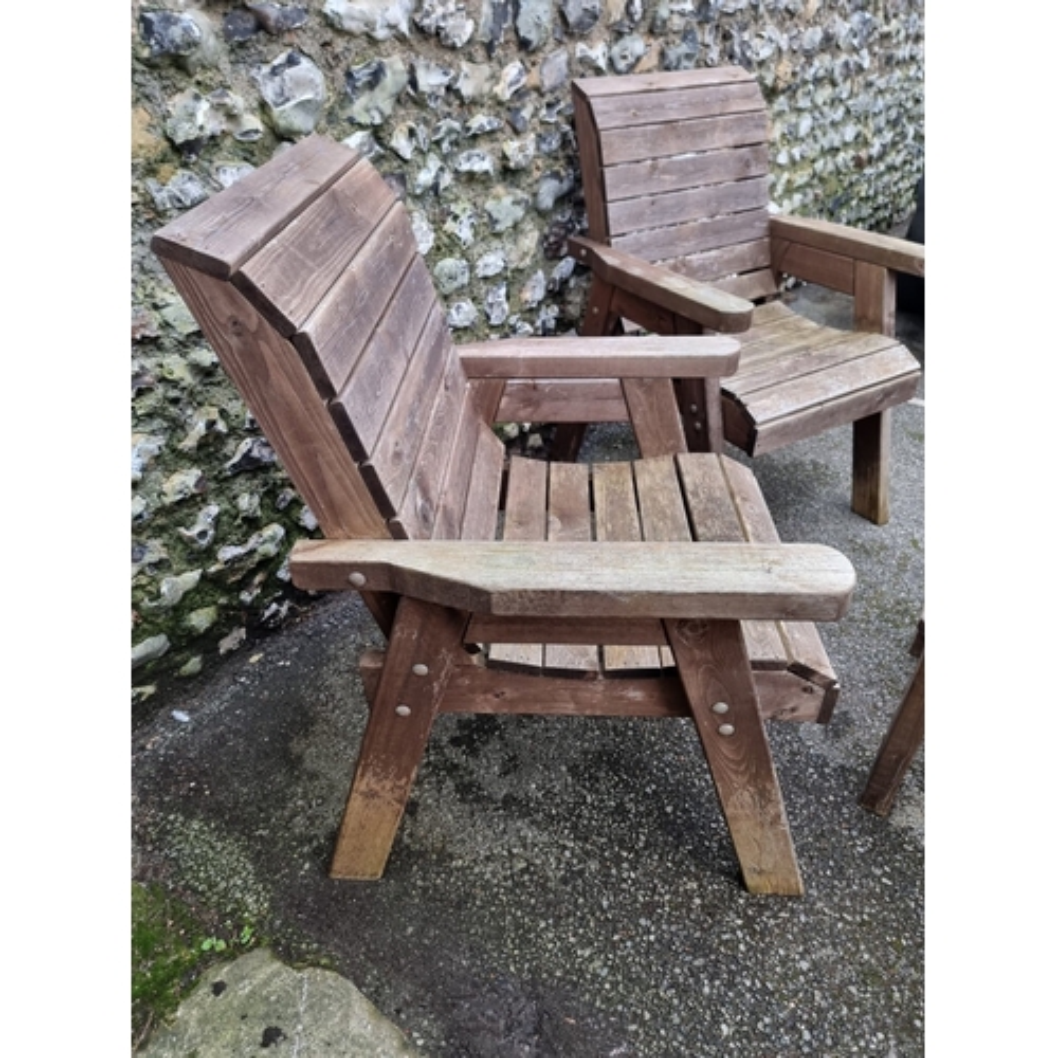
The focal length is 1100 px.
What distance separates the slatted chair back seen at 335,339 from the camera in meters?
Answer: 1.32 meters
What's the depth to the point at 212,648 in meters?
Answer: 1.96 meters
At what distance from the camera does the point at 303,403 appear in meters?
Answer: 1.28 meters
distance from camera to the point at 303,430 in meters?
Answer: 1.30 meters
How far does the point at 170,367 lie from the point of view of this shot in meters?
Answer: 1.72 meters
